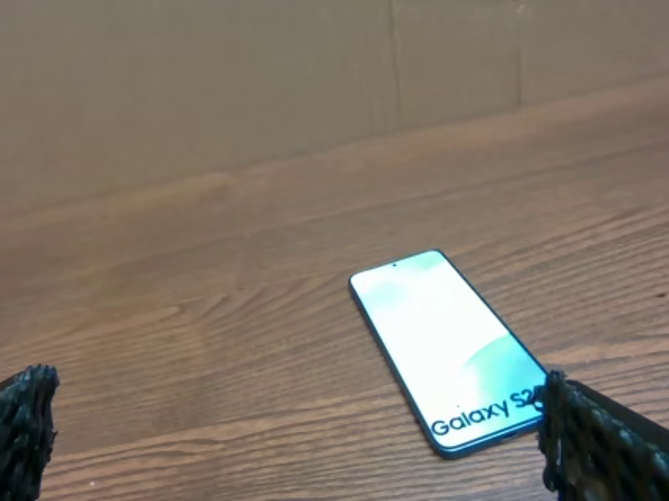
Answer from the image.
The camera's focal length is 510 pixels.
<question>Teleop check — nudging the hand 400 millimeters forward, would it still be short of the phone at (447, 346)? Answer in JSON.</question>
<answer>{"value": false}</answer>
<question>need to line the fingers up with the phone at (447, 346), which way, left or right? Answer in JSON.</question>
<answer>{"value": "right"}</answer>
